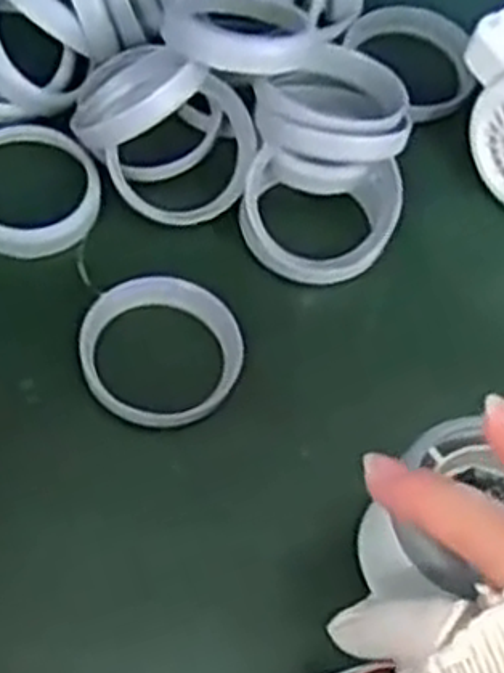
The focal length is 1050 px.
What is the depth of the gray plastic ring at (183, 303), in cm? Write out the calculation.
Edge pixels: (77, 349), (244, 349)
Actual size ≈ 6.2 cm
Apparent size = 244 − 77 = 167 px
Distance from the camera = focal length × actual size ÷ apparent size = 1050 × 6.2 ÷ 167 = 39.0 cm
